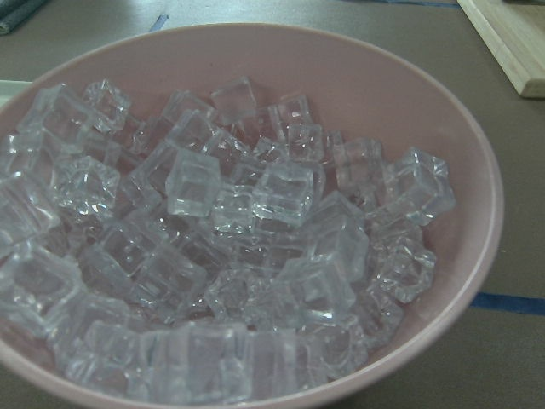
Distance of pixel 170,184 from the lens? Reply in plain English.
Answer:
Relative to the camera, pixel 170,184 sits at a depth of 18.9 cm.
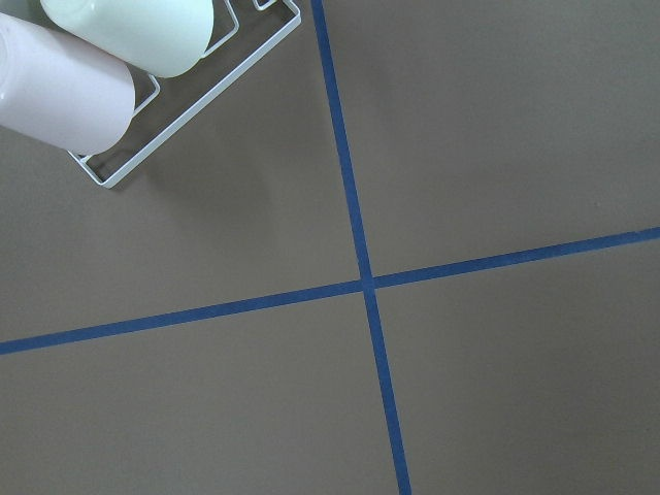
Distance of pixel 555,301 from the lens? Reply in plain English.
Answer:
Relative to the camera, pixel 555,301 sits at a depth of 39.6 cm.
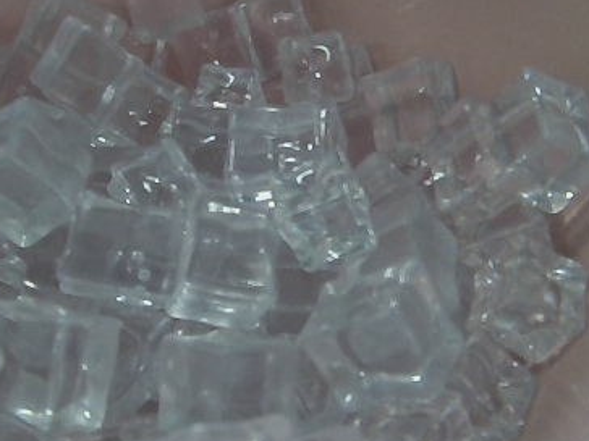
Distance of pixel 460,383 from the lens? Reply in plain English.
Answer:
Relative to the camera, pixel 460,383 sits at a depth of 16.0 cm.
